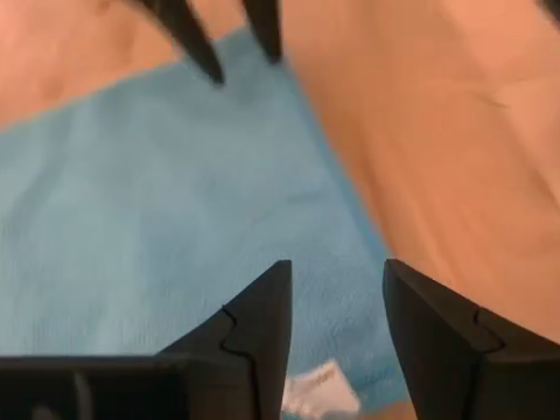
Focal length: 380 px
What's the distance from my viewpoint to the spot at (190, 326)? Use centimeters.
15.4 centimeters
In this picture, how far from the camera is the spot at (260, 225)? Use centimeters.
16.8 centimeters
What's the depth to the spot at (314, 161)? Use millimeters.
178 millimeters
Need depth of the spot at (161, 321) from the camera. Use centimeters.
15.9 centimeters
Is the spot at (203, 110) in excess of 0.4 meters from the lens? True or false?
false
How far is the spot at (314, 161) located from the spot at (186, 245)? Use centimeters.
7.0 centimeters
